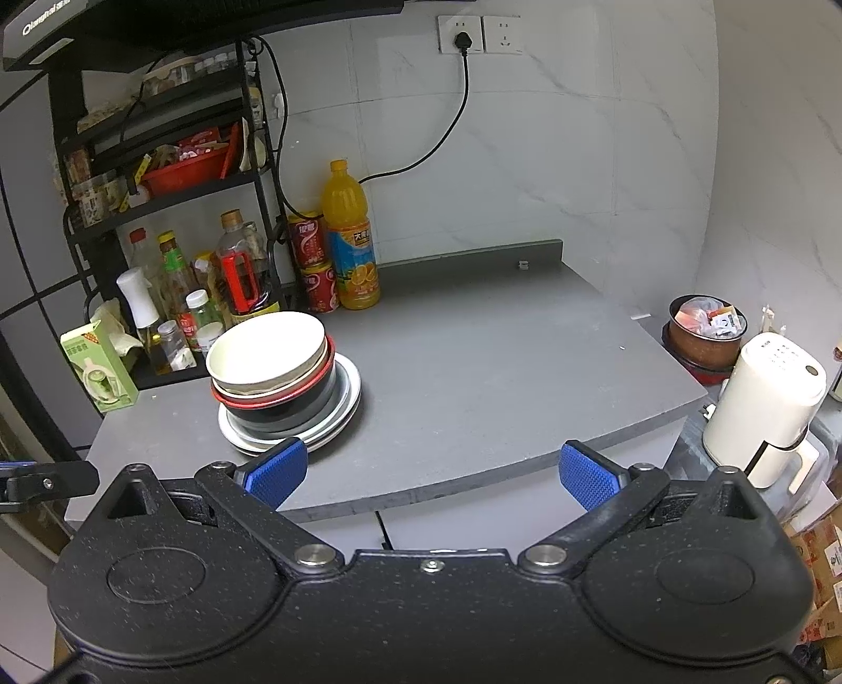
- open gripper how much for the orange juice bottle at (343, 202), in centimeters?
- Close to 7.7 centimeters.
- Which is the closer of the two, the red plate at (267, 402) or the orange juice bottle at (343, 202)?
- The red plate, it seems.
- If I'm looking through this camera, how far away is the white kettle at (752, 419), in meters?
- It's 0.534 meters away.
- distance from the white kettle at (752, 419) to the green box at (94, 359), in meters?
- Roughly 1.178 meters in a straight line.
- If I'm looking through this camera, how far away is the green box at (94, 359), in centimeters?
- I'd say 49.4 centimeters.
